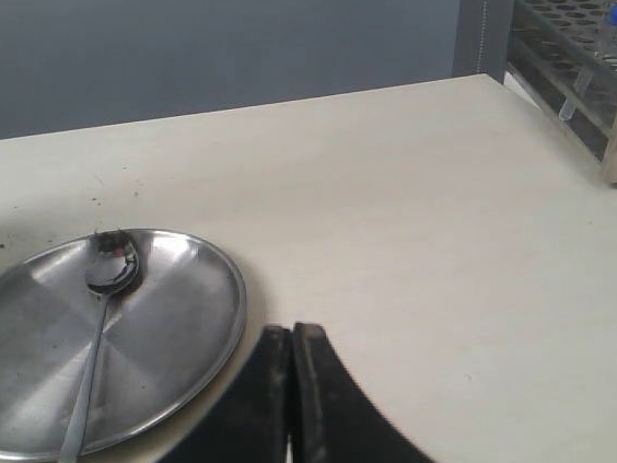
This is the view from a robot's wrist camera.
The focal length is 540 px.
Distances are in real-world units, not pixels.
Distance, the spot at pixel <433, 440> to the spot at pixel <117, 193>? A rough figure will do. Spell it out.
Thirty-seven centimetres.
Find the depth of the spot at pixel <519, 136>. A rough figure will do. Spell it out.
Fifty-six centimetres.
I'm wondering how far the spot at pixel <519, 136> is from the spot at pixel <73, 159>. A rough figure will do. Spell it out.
Forty-seven centimetres.
